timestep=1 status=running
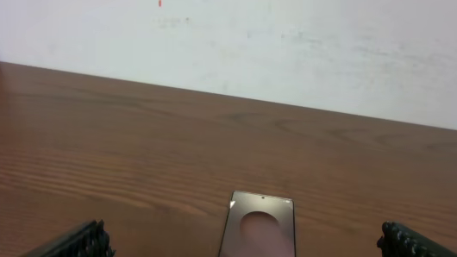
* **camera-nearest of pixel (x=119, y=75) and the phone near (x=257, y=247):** the phone near (x=257, y=247)
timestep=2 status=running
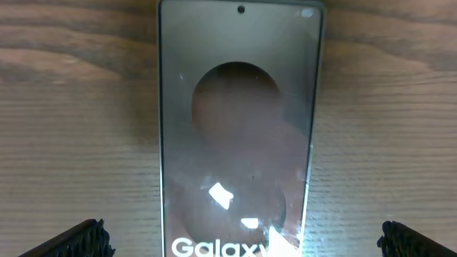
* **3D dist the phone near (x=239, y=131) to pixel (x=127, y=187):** 7.2 cm
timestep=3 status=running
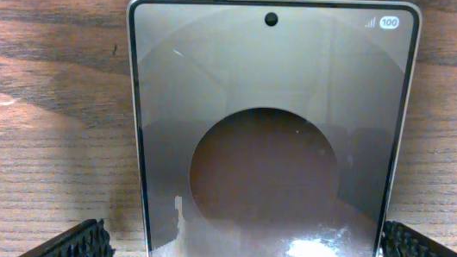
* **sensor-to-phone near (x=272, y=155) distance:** 8.1 cm
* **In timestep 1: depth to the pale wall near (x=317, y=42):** 53.8 cm
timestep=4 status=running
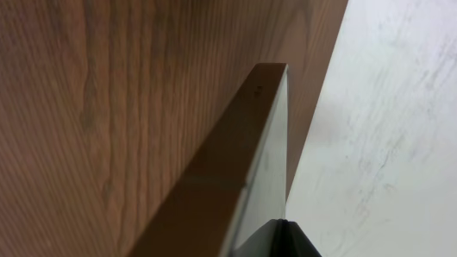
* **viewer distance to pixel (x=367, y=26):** 35.5 cm
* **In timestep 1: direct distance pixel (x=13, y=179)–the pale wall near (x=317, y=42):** 51.8 cm
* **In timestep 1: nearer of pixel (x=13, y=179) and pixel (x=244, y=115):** pixel (x=13, y=179)
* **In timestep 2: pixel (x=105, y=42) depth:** 14.3 cm
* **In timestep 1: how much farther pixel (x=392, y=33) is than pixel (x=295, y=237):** 22.1 cm
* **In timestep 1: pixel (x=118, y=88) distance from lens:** 58.4 cm
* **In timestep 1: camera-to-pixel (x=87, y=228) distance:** 8.7 cm
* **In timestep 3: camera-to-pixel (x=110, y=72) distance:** 9.0 cm
